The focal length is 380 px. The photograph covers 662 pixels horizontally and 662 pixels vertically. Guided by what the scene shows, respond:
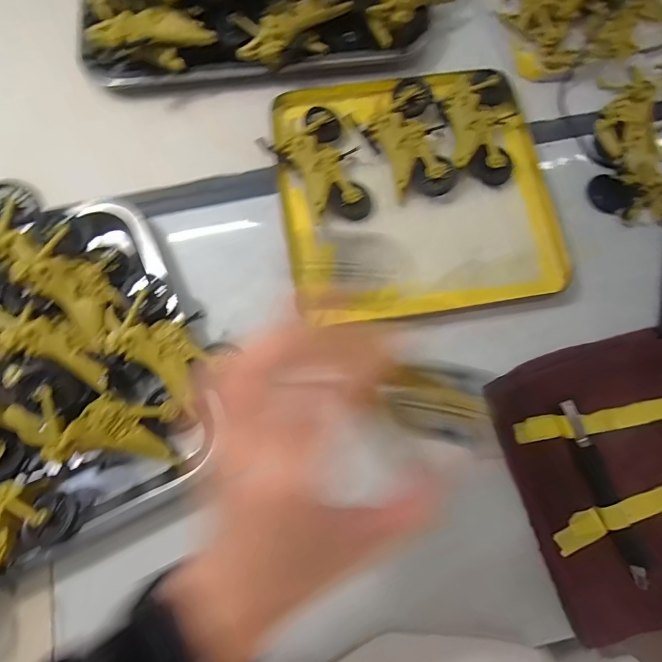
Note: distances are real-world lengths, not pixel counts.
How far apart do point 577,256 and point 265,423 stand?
34.2cm

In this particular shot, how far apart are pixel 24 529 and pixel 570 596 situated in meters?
0.389

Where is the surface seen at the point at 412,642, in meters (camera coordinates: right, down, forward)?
(0.055, 0.208, 0.256)

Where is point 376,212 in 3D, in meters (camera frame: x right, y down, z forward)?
(0.041, -0.109, 0.352)

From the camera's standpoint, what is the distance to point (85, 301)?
0.294m

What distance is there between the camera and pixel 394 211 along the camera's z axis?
352mm

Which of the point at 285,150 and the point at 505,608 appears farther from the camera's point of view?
the point at 285,150

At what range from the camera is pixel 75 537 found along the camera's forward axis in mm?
278

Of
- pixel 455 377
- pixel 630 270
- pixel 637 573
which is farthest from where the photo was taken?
pixel 630 270

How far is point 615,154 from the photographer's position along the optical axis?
1.136 feet

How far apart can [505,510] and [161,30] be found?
49.5 cm

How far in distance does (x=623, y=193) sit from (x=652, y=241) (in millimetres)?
51

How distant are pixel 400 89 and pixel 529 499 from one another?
1.235 feet

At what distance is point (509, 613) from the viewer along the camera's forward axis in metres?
0.276

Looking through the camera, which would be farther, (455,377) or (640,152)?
(640,152)

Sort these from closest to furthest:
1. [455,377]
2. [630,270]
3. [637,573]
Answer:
[455,377], [637,573], [630,270]

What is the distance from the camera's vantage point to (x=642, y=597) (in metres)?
0.268

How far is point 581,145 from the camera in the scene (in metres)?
0.376

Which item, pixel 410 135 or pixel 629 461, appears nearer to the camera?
pixel 629 461

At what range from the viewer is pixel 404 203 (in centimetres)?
35.4

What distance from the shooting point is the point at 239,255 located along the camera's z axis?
355mm

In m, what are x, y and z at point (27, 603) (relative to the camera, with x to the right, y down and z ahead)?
(-0.220, 0.197, 0.278)

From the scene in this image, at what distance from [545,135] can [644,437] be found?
0.986 ft
